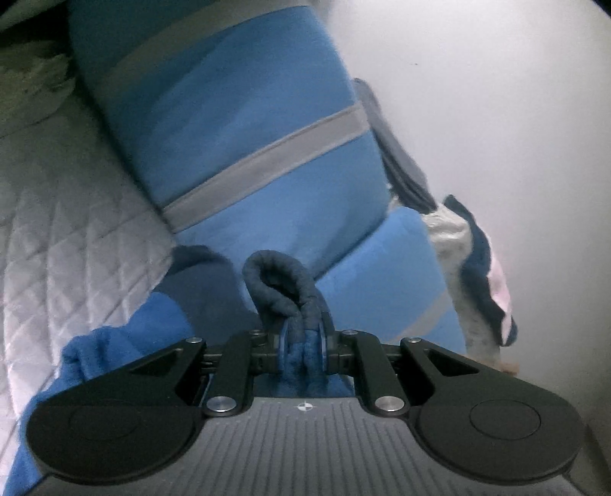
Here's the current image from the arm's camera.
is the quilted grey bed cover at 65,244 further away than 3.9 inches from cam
Yep.
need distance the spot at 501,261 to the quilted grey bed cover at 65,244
Best guess: 40.4 inches.
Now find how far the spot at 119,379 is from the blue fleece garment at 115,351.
Close to 6.0 inches.
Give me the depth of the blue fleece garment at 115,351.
Roughly 6.8 inches from the viewpoint.
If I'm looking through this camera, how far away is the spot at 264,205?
Maybe 13.7 inches.
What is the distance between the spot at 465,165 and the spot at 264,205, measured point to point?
That's roughly 24.0 inches.
